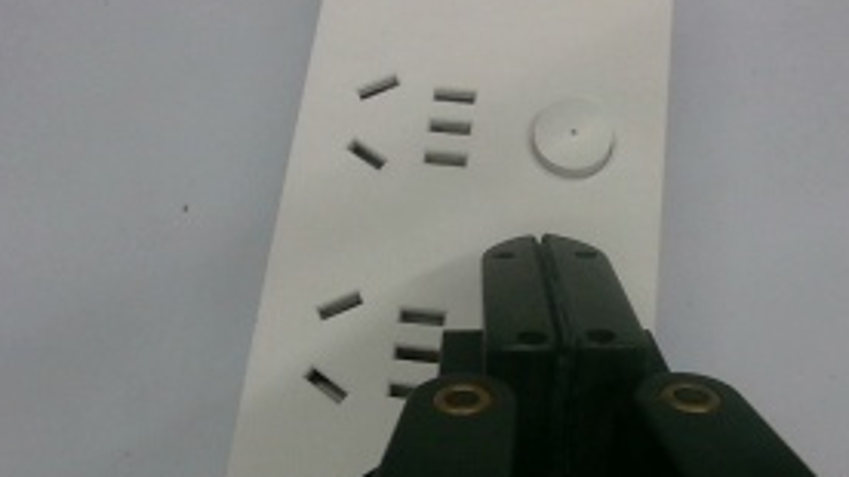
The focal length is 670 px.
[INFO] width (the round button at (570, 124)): 1.4 cm
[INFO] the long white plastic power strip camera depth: 11.9 cm
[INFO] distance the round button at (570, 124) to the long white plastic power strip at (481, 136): 1.6 cm
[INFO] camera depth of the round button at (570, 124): 11.8 cm
